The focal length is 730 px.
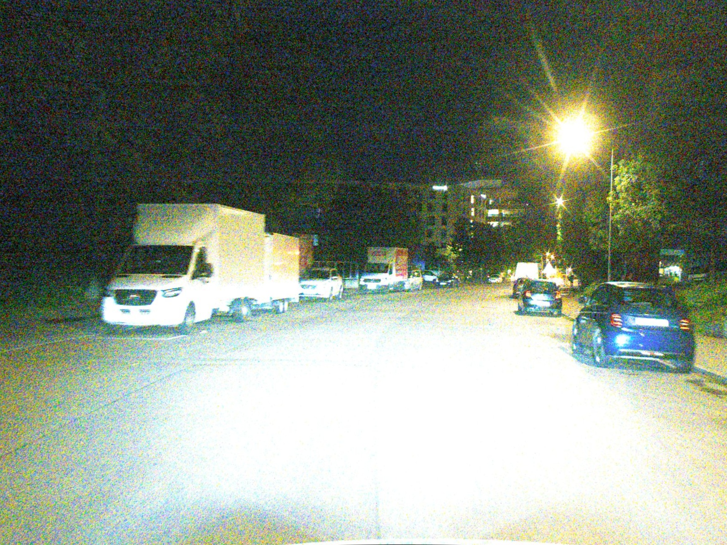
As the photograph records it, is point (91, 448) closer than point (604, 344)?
Yes

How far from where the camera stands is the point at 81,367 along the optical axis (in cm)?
1197

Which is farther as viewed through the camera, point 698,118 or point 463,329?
point 698,118

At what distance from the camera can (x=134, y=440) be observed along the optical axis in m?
6.64

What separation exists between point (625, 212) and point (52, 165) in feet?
82.9

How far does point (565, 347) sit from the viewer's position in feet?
55.1

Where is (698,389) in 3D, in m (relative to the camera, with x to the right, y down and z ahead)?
(5.05, 1.68, 10.85)

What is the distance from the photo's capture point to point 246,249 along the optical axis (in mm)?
21665

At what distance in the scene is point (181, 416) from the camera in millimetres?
7880

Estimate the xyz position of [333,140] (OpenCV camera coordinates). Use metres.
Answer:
(-1.51, -6.40, 37.36)

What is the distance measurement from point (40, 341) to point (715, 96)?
73.2 feet

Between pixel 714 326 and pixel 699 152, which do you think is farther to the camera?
pixel 699 152

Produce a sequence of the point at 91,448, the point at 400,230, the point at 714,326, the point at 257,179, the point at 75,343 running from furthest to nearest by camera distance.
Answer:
the point at 400,230 > the point at 257,179 > the point at 714,326 > the point at 75,343 > the point at 91,448

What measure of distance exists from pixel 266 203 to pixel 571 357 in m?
23.2

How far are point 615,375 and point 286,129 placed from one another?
30.6 m

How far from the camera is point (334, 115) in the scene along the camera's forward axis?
37328 mm

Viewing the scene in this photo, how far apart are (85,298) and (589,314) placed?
18380mm

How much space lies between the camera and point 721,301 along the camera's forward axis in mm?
24214

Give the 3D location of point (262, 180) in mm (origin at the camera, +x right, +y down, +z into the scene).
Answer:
(-4576, -4014, 33555)

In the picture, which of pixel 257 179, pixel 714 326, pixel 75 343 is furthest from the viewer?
pixel 257 179

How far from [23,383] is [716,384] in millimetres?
10358

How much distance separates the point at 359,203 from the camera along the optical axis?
60198mm

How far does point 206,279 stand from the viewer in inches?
735
